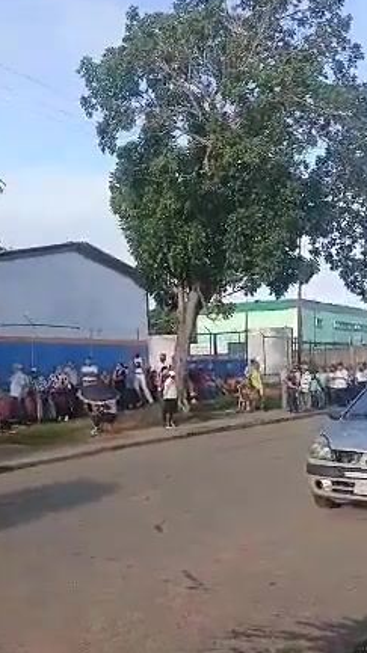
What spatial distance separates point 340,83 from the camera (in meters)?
29.2

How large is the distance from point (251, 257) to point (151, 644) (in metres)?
22.6

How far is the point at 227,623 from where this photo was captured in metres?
6.69

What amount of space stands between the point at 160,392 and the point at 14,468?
11.0 meters

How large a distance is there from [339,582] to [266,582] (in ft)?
1.75

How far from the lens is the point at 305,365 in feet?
124

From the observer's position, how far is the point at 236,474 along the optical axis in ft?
51.2

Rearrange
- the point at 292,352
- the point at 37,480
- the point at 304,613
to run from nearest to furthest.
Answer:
the point at 304,613 < the point at 37,480 < the point at 292,352

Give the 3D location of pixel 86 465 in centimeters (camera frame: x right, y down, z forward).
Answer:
(-161, 231, 1793)

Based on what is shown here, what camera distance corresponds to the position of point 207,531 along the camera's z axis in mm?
10310

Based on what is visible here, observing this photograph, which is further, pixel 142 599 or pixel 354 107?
pixel 354 107

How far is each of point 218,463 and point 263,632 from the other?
35.9 feet

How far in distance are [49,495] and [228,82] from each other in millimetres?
16696

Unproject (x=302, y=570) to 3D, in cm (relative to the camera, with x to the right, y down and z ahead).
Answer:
(92, 189, 829)

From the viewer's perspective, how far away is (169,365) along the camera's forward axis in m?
30.7

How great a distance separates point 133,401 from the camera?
98.5ft

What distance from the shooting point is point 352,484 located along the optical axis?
414 inches

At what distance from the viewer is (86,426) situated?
2549 centimetres

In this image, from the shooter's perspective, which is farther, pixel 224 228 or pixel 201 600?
pixel 224 228

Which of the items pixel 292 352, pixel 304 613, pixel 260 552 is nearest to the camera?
pixel 304 613

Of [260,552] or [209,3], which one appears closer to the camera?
[260,552]

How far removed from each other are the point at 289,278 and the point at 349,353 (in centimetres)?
2027

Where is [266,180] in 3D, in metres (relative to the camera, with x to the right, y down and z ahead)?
(2.14, -3.77, 28.18)
